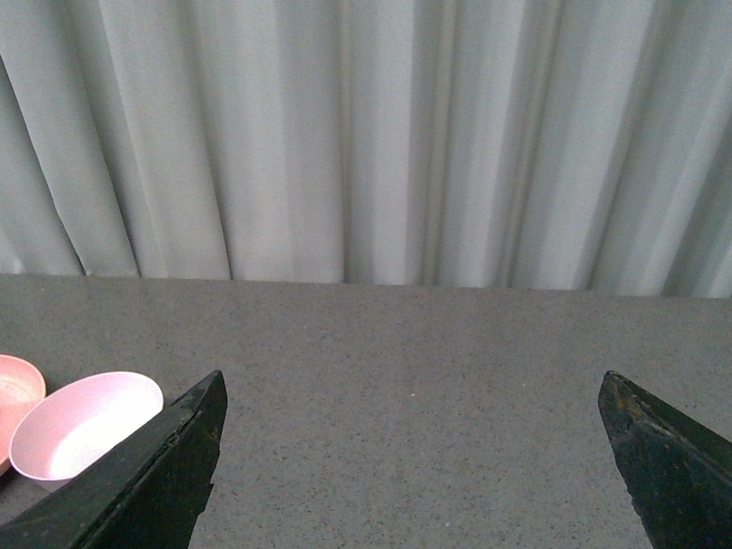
Q1. Estimate the real-world distance between point 245,63 and point 102,281. Report lengths in metres.
A1. My estimate is 0.402 m.

Q2. Estimate the real-world distance between point 410,527 and point 122,228. Report lengths in metres.
A2. My estimate is 0.572 m.

Q3. Estimate the real-world distance between point 715,348 and point 359,121. Report lengths in metres.
A3. My estimate is 0.537 m.

Q4. Compute the depth of point 410,527 in camera coordinates. Report lengths in metres.
A4. Close to 0.366 m.

Q5. Point 245,63 is how far from the camera? Report lengths in metres.
A5. The depth is 0.541 m.

